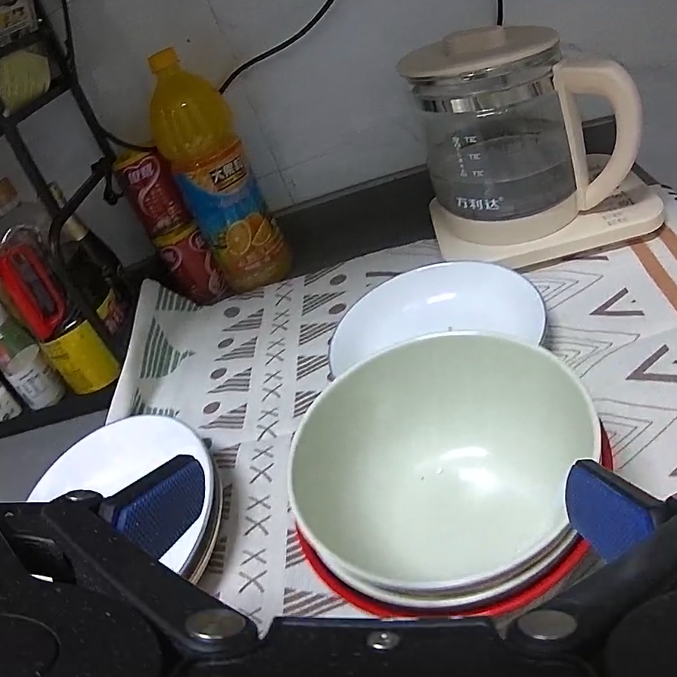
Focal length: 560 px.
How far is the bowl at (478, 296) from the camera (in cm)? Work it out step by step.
Actual span ≈ 17.3 cm
Opposite edges: (336, 328), (539, 295)
Span in the image = √((539 - 336)² + (328 - 295)²) = 206 px
Depth = focal length · actual span / span in the image = 560 · 17.3 / 206 = 47.0 cm
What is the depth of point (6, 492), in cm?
50.0
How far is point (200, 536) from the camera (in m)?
0.34
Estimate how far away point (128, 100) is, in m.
0.57
